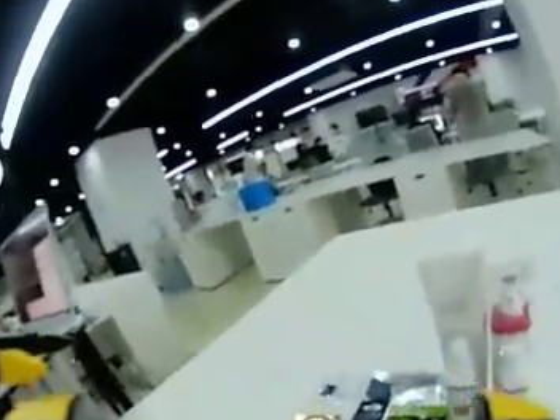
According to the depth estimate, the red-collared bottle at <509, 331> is 0.20 m from the camera.
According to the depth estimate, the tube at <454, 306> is 0.24 m from the camera.
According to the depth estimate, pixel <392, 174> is 2.42 m from the camera.
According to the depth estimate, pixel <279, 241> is 3.01 m from the camera.
